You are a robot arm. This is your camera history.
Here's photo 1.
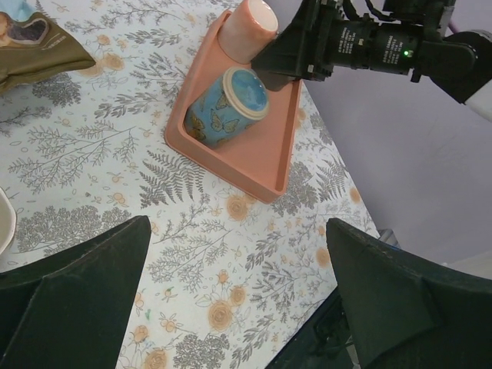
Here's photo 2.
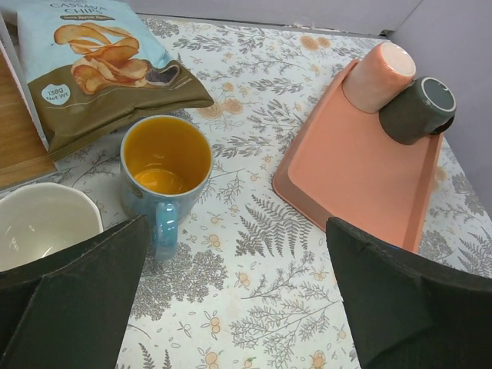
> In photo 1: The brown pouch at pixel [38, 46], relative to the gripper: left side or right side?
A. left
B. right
A. left
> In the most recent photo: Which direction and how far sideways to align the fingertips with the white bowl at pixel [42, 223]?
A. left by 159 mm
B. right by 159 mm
A. left by 159 mm
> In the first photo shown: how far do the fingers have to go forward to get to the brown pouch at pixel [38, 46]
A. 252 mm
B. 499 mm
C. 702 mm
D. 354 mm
A. 252 mm
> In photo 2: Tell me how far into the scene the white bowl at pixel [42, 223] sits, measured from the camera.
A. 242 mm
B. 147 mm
A. 242 mm
